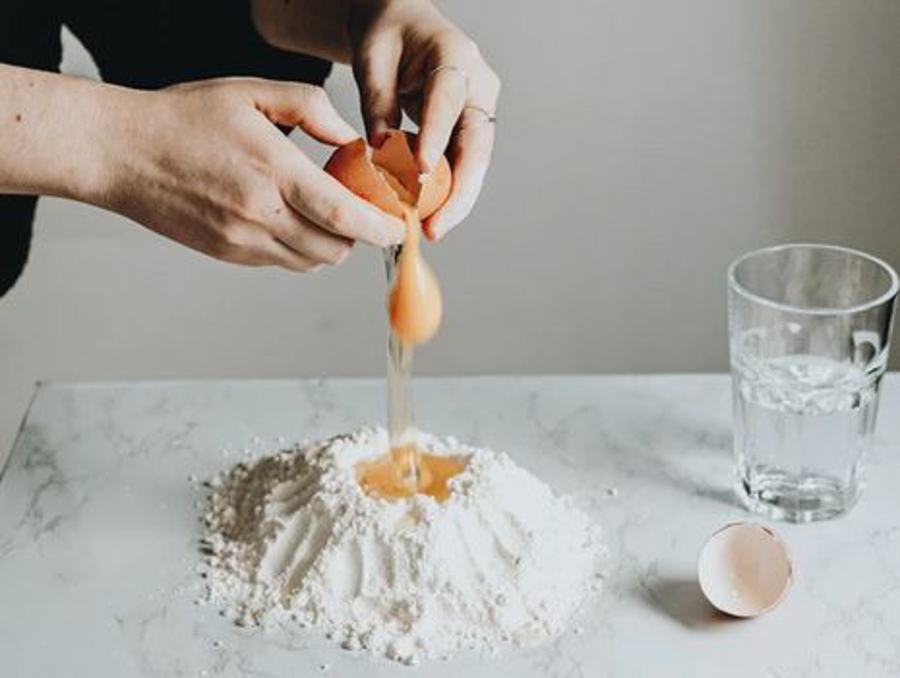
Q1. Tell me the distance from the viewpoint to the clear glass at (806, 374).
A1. 103.4 centimetres.

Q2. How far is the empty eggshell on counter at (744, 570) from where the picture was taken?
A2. 97.0 centimetres.

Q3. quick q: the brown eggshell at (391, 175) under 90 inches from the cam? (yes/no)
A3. Yes.

